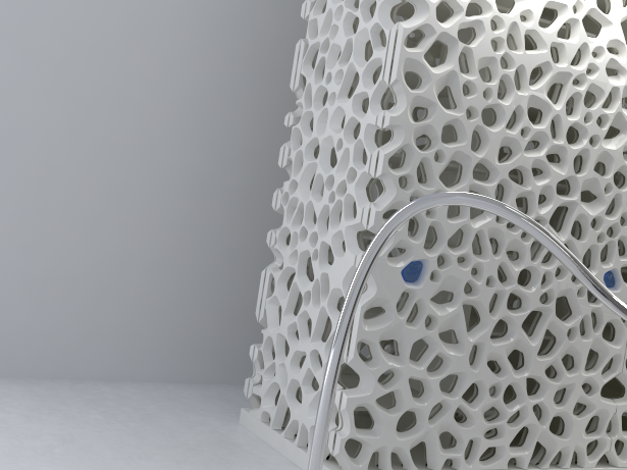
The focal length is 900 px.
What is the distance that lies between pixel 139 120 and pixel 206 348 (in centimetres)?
178

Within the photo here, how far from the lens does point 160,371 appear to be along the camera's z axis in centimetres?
673

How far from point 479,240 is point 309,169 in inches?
44.1

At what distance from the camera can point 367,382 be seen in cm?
491

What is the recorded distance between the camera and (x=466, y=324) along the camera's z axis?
18.0 ft

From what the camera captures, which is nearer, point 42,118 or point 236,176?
point 42,118

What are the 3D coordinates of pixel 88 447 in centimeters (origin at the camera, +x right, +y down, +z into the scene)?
(-123, 116, 499)

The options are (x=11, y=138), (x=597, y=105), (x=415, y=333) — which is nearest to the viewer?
(x=415, y=333)

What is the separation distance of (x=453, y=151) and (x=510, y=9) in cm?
95

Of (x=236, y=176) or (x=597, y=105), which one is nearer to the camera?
(x=597, y=105)

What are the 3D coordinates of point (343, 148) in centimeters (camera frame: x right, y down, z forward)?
(17, -50, 515)

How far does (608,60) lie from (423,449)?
8.62ft

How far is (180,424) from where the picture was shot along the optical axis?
5.71m

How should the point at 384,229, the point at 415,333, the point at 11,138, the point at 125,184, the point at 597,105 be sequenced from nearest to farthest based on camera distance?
the point at 384,229, the point at 415,333, the point at 597,105, the point at 11,138, the point at 125,184

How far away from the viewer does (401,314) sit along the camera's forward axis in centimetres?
497

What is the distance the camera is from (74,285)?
636cm

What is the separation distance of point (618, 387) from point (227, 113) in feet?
12.0

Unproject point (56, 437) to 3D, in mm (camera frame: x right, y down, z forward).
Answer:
(-1424, 1123, 5064)

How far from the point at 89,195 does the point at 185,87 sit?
105 centimetres

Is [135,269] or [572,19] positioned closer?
[572,19]

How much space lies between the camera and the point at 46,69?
240 inches

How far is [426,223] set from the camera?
4.94 meters

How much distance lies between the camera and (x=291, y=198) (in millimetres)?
5654
